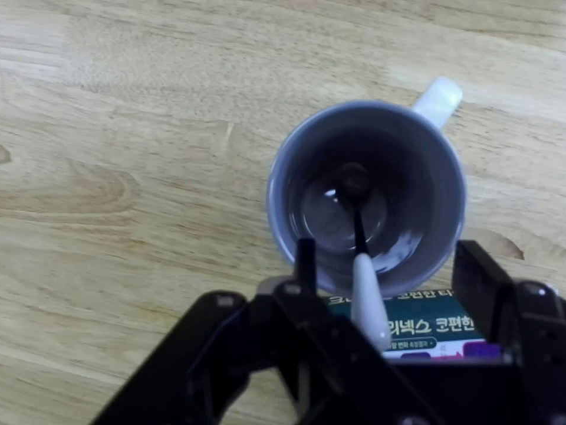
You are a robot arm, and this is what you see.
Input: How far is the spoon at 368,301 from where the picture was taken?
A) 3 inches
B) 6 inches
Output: B
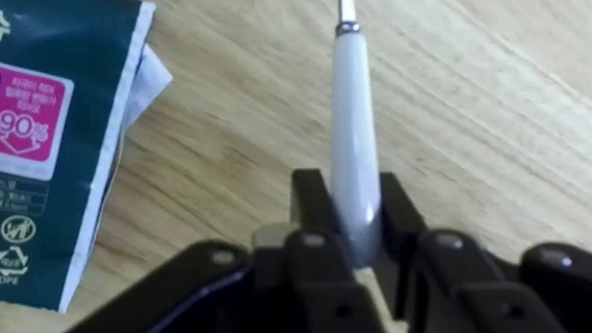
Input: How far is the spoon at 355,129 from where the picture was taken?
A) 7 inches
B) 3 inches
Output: A
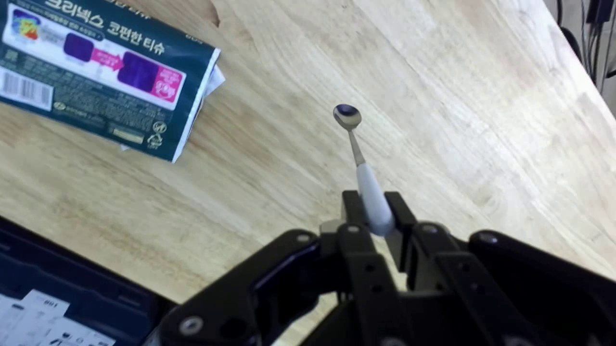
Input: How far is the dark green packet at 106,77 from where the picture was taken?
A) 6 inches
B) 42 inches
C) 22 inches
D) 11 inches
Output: D
